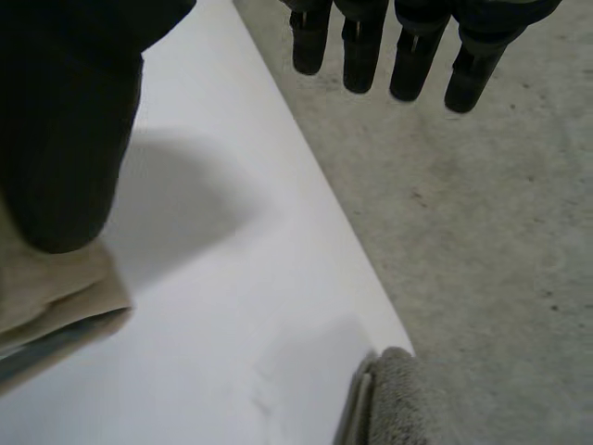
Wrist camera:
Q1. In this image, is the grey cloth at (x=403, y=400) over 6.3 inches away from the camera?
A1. Yes.

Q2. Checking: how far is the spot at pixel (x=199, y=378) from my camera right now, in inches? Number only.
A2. 6.9

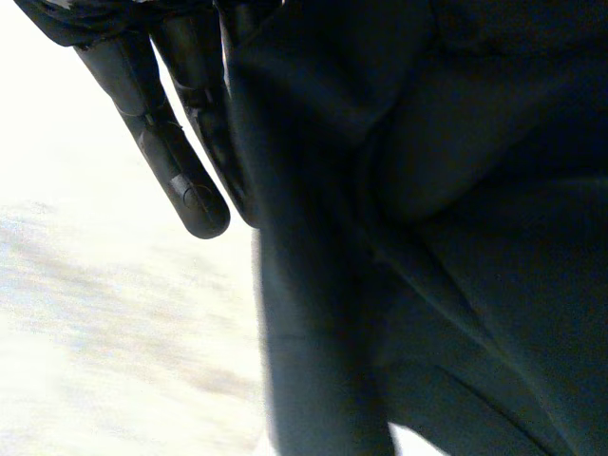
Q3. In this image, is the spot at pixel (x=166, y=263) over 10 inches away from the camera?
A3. Yes.

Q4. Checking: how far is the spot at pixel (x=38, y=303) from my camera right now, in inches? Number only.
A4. 17.4

